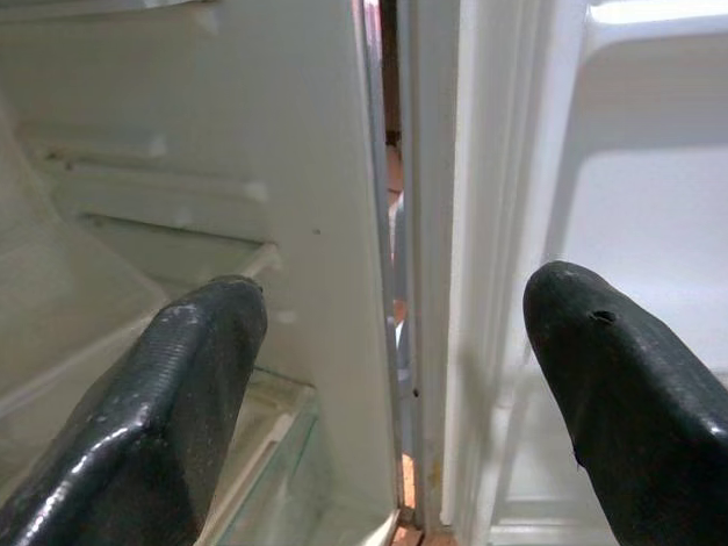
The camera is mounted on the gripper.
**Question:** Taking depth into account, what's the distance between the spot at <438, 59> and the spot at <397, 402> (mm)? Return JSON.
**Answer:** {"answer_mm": 318}

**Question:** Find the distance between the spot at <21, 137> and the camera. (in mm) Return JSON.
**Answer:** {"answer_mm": 410}

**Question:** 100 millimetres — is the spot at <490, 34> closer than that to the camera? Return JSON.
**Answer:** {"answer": false}

